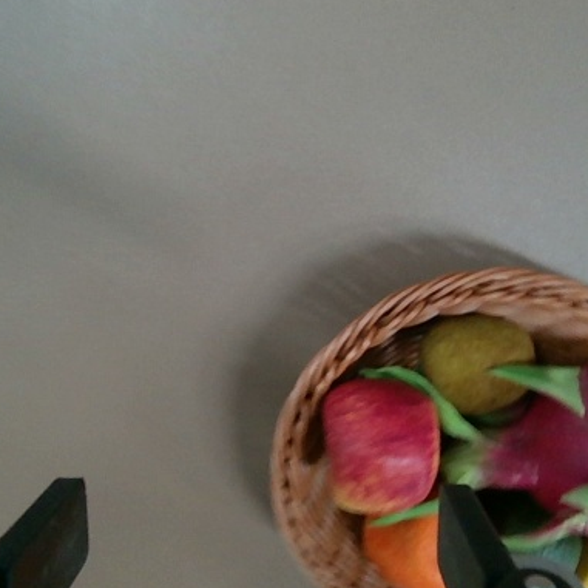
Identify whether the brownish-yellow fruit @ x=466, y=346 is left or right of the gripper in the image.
Looks like right.
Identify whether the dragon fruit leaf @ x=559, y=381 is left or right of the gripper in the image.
Looks like right.
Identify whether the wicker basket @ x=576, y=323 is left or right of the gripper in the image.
Looks like right.
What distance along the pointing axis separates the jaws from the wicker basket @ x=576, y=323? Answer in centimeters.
18.0 centimeters from the fingertips.
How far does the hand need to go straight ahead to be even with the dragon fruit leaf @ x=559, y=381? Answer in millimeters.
159 millimeters in the pointing direction.
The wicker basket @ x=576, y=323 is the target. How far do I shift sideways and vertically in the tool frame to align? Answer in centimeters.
Shift 16.7 centimeters to the right and 2.9 centimeters up.
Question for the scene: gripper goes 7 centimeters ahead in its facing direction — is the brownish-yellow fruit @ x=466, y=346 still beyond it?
yep
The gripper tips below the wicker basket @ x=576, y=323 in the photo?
Yep.
